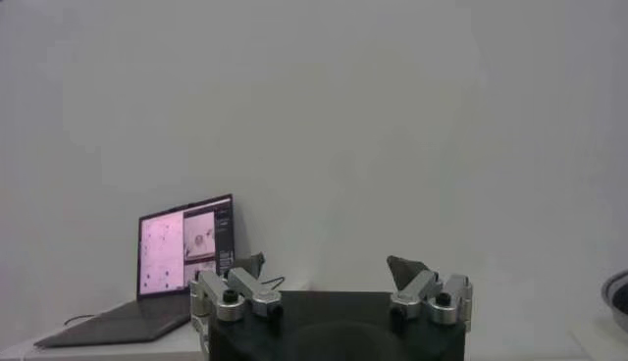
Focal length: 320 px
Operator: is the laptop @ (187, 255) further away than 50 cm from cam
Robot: Yep
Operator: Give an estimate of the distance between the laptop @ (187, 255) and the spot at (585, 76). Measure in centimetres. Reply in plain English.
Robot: The segment joining the laptop @ (187, 255) and the spot at (585, 76) has a length of 99.8 cm.
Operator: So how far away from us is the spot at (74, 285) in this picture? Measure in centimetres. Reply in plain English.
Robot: The spot at (74, 285) is at a depth of 115.9 cm.
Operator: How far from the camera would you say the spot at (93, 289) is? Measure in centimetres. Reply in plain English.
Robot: The spot at (93, 289) is at a depth of 111.7 cm.
